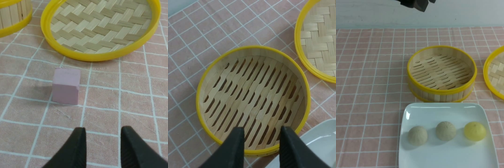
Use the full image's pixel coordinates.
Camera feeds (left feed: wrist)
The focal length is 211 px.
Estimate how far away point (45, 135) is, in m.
0.248
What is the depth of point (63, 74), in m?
0.278
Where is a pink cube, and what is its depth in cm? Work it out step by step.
Position in the image: (66, 85)
Opposite edges: (63, 103), (67, 68)
Apparent size = sqrt((67 - 63)^2 + (103 - 68)^2) = 35 px
True size: about 4.8 cm
Depth = focal length * true size / apparent size = 211 * 4.8 / 35 = 28.9 cm
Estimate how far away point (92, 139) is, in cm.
25.0
